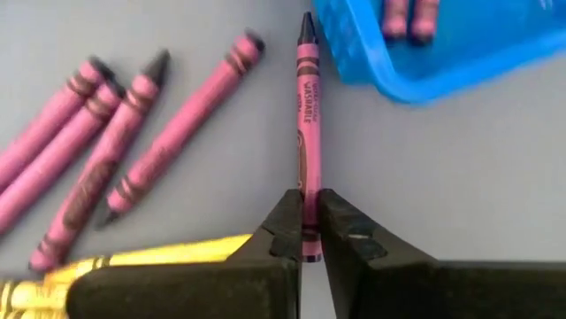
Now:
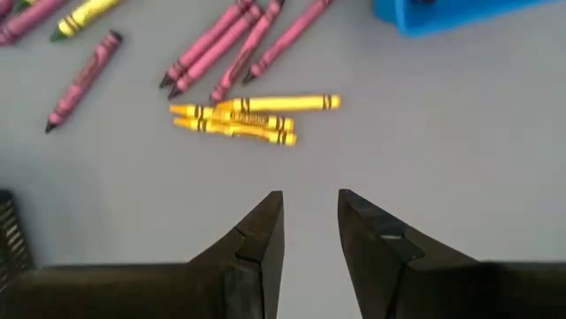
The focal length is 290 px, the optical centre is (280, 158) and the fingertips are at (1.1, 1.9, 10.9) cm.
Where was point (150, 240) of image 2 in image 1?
out of view
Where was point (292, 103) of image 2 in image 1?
[191, 252]
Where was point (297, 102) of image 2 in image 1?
[202, 252]
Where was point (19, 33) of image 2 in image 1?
out of view
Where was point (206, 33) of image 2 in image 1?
[16, 144]
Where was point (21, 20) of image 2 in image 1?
out of view
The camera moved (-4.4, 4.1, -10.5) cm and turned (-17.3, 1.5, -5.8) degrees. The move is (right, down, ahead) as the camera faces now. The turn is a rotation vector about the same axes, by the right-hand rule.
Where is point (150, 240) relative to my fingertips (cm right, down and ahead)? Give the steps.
In image 1: out of view, so can't triangulate
Depth by eye ≈ 25.1 cm
Right of the camera ≈ -11.4 cm
Down from the camera ≈ 7.2 cm
From the fingertips = (right, down, depth) − fingertips = (-11.4, 7.2, 25.1) − (1.1, 1.9, 10.9) = (-12.5, 5.3, 14.2) cm
Between the fingers? no
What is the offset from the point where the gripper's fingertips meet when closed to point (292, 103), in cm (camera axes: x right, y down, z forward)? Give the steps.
In image 1: (191, 252)
Lens distortion: small
With the camera's turn undone = (191, 252) rotated by (17.3, -1.5, 5.8) degrees = (182, 153)
Parallax in x = 182 − 292 = -110 px
Pixels from centre = 182 − 280 = -98 px
Depth = (focal length × move right − pixels from centre × move ahead) / parallax = (290 × (-4.4) − (-98) × (-10.5)) / (-110) = (-1276 − 1029) / (-110) = -2305 / (-110) = 21.0 cm
Right of the camera = (x − centre x) × depth / focal length = (292 − 280) × 21.0 / 290 = 0.9 cm
Down from the camera = (y − centre y) × depth / focal length = (103 − 158) × 21.0 / 290 = -4.0 cm
From the fingertips = (right, down, depth) − fingertips = (0.9, -4.0, 21.0) − (1.1, 1.9, 10.9) = (-0.2, -5.9, 10.1) cm
Between the fingers? no
